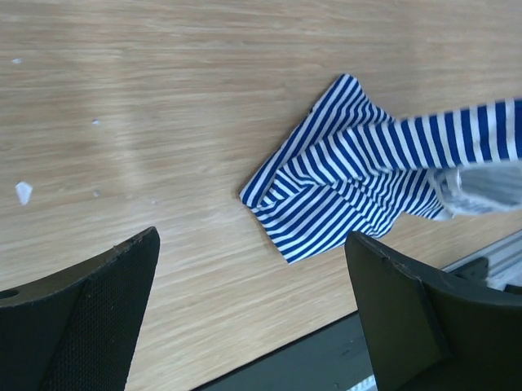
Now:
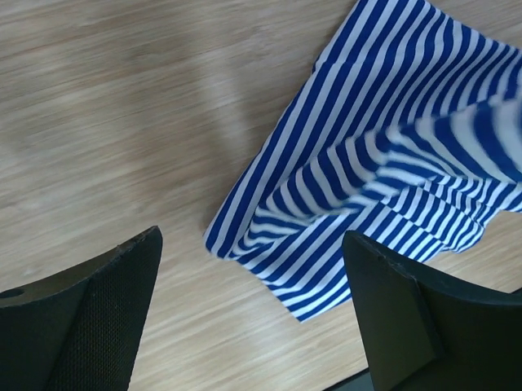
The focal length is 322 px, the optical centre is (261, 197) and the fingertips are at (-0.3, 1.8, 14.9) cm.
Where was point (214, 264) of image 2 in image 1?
[239, 218]
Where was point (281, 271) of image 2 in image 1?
[280, 227]
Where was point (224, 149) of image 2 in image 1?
[258, 144]
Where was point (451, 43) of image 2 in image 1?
[373, 113]
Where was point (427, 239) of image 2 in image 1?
[363, 221]
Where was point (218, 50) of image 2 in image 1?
[264, 90]
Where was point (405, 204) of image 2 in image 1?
[351, 195]
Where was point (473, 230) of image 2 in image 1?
[387, 221]
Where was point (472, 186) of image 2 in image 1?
[386, 192]
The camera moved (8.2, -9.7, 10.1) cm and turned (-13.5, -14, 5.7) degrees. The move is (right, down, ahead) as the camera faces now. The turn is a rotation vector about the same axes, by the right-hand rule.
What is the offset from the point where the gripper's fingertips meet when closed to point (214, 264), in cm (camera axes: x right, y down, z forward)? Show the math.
In image 1: (239, 218)
Lens distortion: small
Without the rotation = (239, 218) rotated by (13.5, 14, -5.7) degrees = (317, 139)
Shift in y = 139 - 264 = -125 px
Pixels from centre = 139 - 197 = -58 px
Depth = (focal length * move down - pixels from centre * move ahead) / shift = (322 * (-9.7) - (-58) * 10.1) / (-125) = (-3123.4 - (-585.8)) / (-125) = -2537.6 / (-125) = 20.3 cm
Right of the camera = (x - centre x) * depth / focal length = (214 - 261) * 20.3 / 322 = -3.0 cm
Down from the camera = (y - centre y) * depth / focal length = (264 - 197) * 20.3 / 322 = 4.2 cm
From the fingertips = (right, down, depth) - fingertips = (-3.0, 4.2, 20.3) - (-0.3, 1.8, 14.9) = (-2.7, 2.4, 5.4) cm
Is that point where the fingertips would close? no
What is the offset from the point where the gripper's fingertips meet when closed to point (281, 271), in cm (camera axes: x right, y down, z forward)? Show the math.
In image 1: (280, 227)
Lens distortion: small
Without the rotation = (280, 227) rotated by (13.5, 14, -5.7) degrees = (362, 144)
Shift in y = 144 - 271 = -127 px
Pixels from centre = 144 - 197 = -53 px
Depth = (focal length * move down - pixels from centre * move ahead) / shift = (322 * (-9.7) - (-53) * 10.1) / (-127) = (-3123.4 - (-535.3)) / (-127) = -2588.1 / (-127) = 20.4 cm
Right of the camera = (x - centre x) * depth / focal length = (281 - 261) * 20.4 / 322 = 1.3 cm
Down from the camera = (y - centre y) * depth / focal length = (271 - 197) * 20.4 / 322 = 4.7 cm
From the fingertips = (right, down, depth) - fingertips = (1.3, 4.7, 20.4) - (-0.3, 1.8, 14.9) = (1.6, 2.9, 5.5) cm
Is that point where the fingertips would close? no
